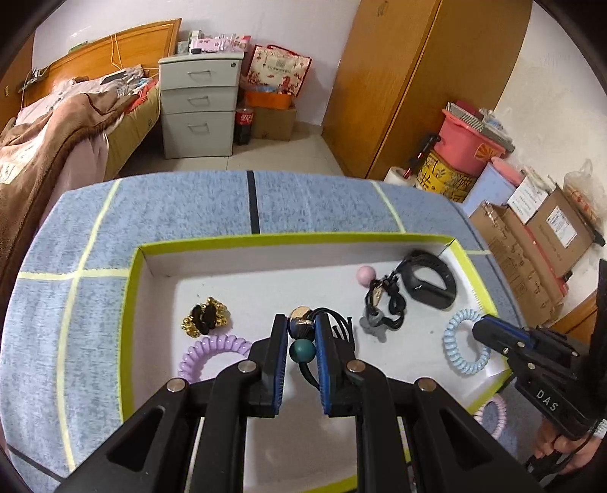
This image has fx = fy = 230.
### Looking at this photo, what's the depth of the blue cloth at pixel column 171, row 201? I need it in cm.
18.9cm

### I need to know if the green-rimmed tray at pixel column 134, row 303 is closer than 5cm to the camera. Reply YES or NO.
NO

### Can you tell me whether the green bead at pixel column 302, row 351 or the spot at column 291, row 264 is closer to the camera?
The green bead at pixel column 302, row 351

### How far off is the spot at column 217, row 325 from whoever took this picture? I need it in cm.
13.1cm

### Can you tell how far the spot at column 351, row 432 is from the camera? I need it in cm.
11.1cm

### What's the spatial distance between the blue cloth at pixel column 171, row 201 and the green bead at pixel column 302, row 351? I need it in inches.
6.9in

